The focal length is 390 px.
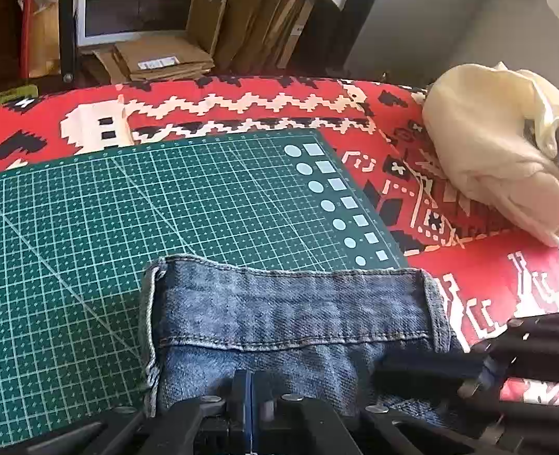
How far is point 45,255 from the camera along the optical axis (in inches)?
7.29

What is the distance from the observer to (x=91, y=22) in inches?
46.17

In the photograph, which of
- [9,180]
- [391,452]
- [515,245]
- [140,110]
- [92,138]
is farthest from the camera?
[515,245]

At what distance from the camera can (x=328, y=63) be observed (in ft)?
4.551

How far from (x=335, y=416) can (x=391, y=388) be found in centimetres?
9.5

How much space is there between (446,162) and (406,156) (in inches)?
1.54

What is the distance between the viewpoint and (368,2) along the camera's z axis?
1175mm

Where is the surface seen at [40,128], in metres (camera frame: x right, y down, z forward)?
(-0.177, -0.082, 0.247)

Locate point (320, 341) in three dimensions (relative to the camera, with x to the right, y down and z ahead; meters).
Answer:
(0.020, 0.054, 0.177)

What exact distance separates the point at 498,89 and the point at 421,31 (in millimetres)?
1256

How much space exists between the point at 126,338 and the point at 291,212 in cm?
13.4

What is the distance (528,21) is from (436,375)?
5.247ft

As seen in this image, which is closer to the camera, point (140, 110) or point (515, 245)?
point (140, 110)

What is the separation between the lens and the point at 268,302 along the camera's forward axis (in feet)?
0.582

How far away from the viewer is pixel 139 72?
110.2 cm

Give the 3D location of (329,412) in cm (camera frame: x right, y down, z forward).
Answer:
(1.4, 4.6, 9.0)

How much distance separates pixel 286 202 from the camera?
261mm

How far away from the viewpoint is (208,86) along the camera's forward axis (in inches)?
12.98

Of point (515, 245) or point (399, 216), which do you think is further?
point (515, 245)

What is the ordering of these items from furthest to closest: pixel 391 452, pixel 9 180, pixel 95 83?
pixel 95 83 → pixel 9 180 → pixel 391 452

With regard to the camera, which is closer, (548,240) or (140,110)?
(140,110)

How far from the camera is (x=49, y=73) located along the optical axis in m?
1.013

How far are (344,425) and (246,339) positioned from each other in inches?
3.30
